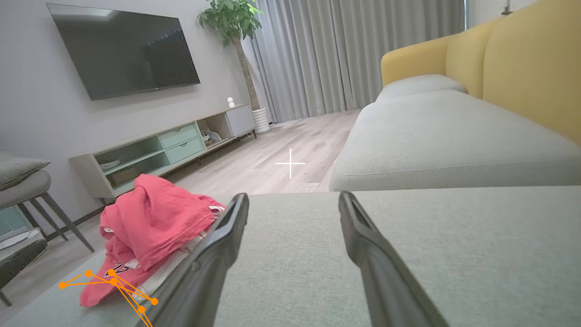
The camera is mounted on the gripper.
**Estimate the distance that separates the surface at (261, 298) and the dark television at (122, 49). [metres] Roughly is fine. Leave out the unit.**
2.6

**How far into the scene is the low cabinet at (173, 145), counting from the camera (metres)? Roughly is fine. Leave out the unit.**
2.1

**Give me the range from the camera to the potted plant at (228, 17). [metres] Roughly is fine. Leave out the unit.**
2.9

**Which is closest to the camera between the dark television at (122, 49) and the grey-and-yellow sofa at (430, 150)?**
grey-and-yellow sofa

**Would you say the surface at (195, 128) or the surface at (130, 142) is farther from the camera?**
surface at (195, 128)

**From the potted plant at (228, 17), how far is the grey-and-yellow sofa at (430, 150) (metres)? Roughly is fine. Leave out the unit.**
3.3

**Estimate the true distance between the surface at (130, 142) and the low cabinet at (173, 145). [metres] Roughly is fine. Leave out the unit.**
0.4

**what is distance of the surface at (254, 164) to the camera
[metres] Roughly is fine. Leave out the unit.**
2.1

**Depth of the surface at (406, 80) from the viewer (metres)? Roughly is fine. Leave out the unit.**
2.1

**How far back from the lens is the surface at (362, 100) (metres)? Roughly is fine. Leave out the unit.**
3.5

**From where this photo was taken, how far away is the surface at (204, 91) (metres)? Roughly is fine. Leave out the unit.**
2.9

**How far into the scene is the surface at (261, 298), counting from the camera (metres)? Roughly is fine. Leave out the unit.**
0.2

